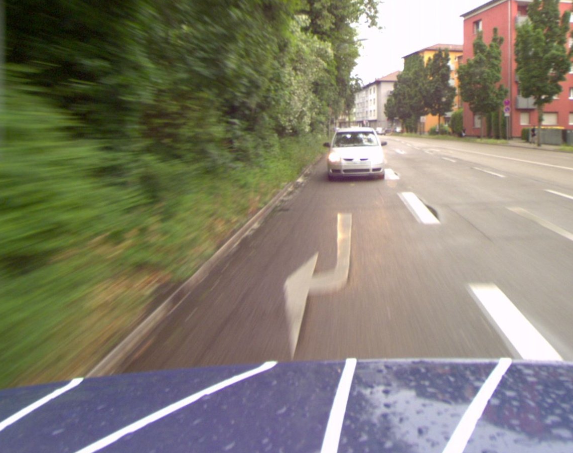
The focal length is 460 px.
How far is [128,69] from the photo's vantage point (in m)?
4.81

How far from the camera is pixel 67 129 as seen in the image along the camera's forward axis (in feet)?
15.1

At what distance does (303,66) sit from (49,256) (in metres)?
12.4

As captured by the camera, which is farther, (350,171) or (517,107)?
(517,107)

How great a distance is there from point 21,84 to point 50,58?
0.91 metres

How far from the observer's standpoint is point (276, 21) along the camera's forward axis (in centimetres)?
1077

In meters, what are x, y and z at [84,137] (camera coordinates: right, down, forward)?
(-2.01, -0.94, 4.91)

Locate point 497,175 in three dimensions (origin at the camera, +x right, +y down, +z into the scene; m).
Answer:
(6.79, -1.60, 13.75)

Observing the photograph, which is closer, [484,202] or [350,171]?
[484,202]

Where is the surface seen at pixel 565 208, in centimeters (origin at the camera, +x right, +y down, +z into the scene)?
(536, -31, 819)

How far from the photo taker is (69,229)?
10.5 feet

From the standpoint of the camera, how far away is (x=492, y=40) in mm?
44846

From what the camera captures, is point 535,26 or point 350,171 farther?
point 535,26

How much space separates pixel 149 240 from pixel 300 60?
10.9m

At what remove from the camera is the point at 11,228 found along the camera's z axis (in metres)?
2.80

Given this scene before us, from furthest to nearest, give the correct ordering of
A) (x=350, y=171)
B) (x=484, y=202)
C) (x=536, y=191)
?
1. (x=350, y=171)
2. (x=536, y=191)
3. (x=484, y=202)

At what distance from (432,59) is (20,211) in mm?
69915

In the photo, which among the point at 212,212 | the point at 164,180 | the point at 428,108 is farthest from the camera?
the point at 428,108

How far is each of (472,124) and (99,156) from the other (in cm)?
5328

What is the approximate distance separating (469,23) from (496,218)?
51216mm

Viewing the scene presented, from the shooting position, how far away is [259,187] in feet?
32.0

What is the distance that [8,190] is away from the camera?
2.87 m

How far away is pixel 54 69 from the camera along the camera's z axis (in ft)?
14.9
